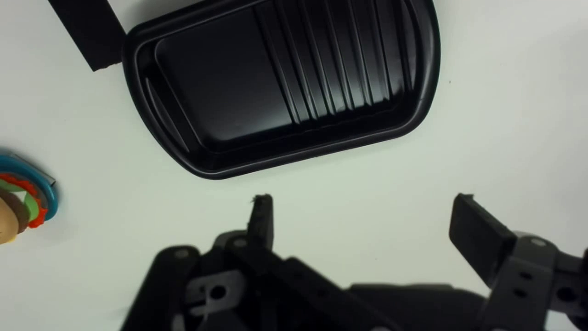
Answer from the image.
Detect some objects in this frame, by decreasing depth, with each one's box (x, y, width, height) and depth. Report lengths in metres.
- toy hamburger: [0, 155, 57, 89], 0.375 m
- black plastic tray: [123, 0, 318, 179], 0.316 m
- black strip: [49, 0, 77, 71], 0.295 m

